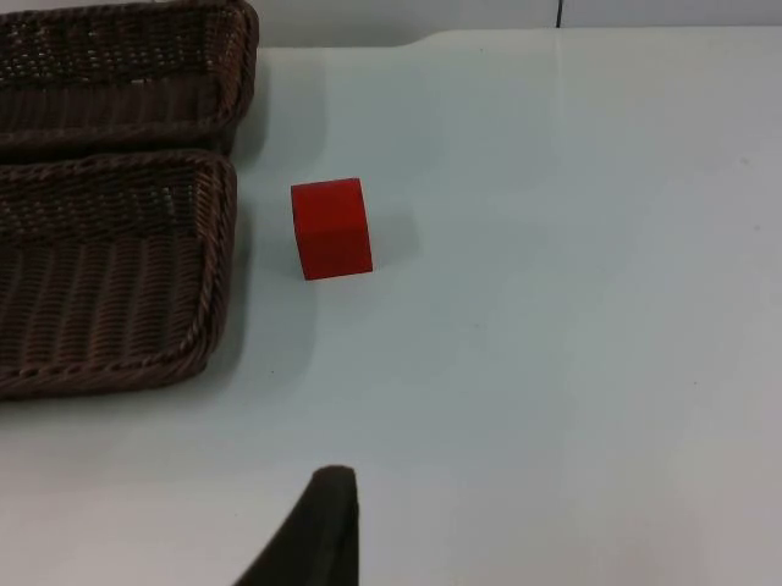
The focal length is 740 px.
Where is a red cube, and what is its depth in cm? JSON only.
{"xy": [330, 228], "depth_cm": 49.3}
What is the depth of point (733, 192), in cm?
55.8
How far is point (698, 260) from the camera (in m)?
0.52
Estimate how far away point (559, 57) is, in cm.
68.6
